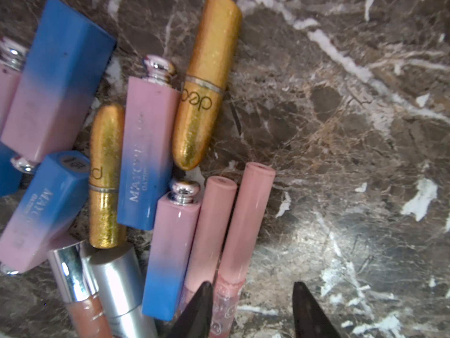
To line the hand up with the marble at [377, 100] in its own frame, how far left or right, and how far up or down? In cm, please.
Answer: 6.6 cm right and 7.5 cm up
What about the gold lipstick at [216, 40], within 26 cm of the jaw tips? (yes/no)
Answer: Yes
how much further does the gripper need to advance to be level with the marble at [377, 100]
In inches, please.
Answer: Approx. 2.0 in
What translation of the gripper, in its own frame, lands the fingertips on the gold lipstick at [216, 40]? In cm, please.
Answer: 1.6 cm left, 9.9 cm up and 4.3 cm forward
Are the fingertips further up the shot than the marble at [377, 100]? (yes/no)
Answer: No
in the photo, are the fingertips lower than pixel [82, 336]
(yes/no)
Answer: No
